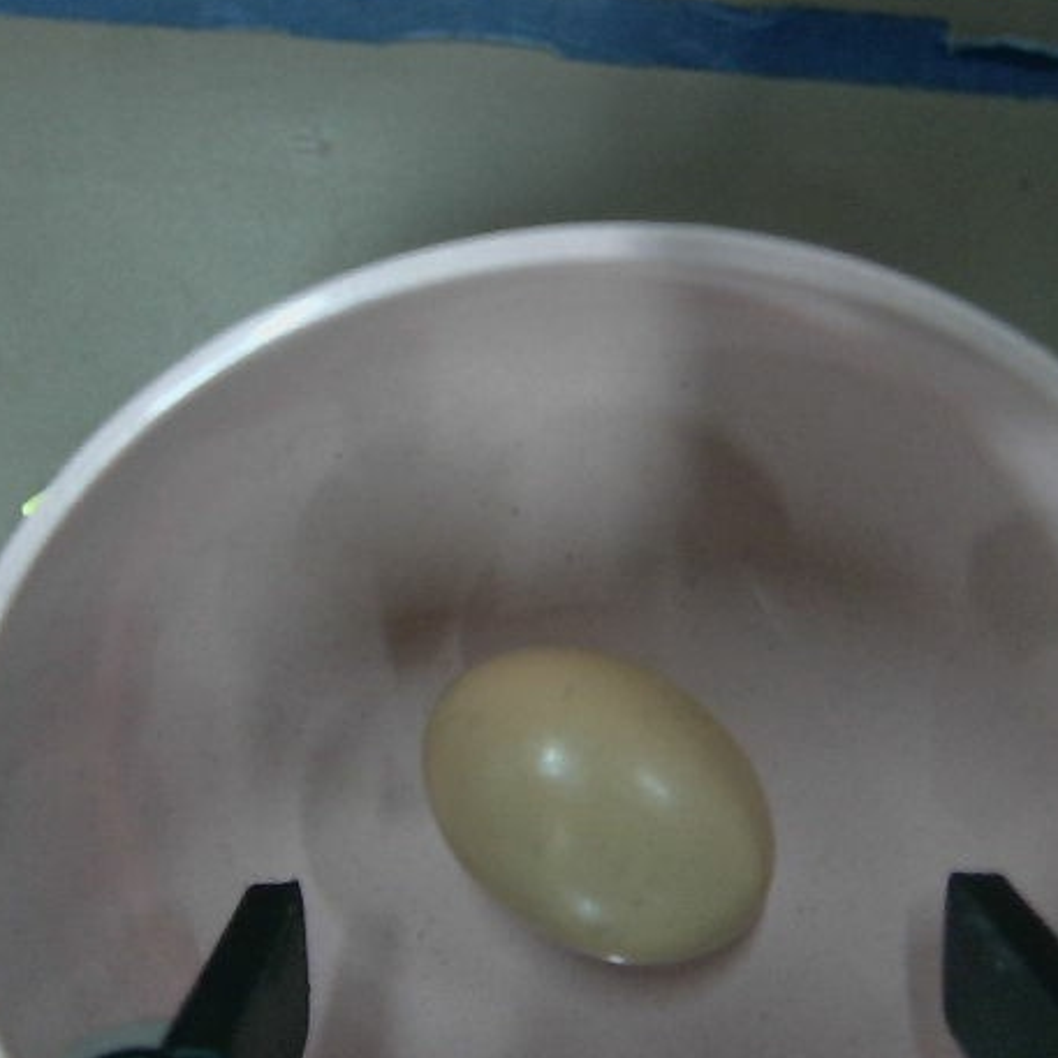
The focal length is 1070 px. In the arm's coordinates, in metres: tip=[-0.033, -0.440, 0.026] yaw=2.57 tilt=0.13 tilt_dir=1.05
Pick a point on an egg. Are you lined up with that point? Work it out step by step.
Egg: at (598, 799)
Spot straight below the gripper: (617, 910)
Gap right in the image ~ -0.003 m
Gap up in the image ~ 0.019 m
Image right, in the arm's axes = (cos(yaw), sin(yaw)) = (cos(2.57), sin(2.57)) = (-0.841, 0.541)
Image up, in the arm's axes = (-sin(yaw), cos(yaw)) = (-0.541, -0.841)
Move = gap right * image right + gap up * image up = -0.003 * (-0.841, 0.541) + 0.019 * (-0.541, -0.841) = (-0.008, -0.018) m
Goal = tip + move = (-0.033, -0.440) + (-0.008, -0.018) = (-0.041, -0.458) m
Distance to move = sqrt((-0.008)**2 + (-0.018)**2) = 0.01970 m
Lined up (within 0.02 m)? 0.01970 < 0.02, so yes
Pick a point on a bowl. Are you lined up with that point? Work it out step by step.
Bowl: at (755, 468)
Spot straight below the gripper: (617, 910)
Gap right in the image ~ 0.022 m
Gap up in the image ~ 0.063 m
Image right, in the arm's axes = (cos(yaw), sin(yaw)) = (cos(2.57), sin(2.57)) = (-0.841, 0.541)
Image up, in the arm's axes = (-sin(yaw), cos(yaw)) = (-0.541, -0.841)
Move = gap right * image right + gap up * image up = 0.022 * (-0.841, 0.541) + 0.063 * (-0.541, -0.841) = (-0.053, -0.041) m
Goal = tip + move = (-0.033, -0.440) + (-0.053, -0.041) = (-0.086, -0.481) m
Distance to move = sqrt((-0.053)**2 + (-0.041)**2) = 0.067 m
Lined up (within 0.02 m)? 0.067 >= 0.02, so no
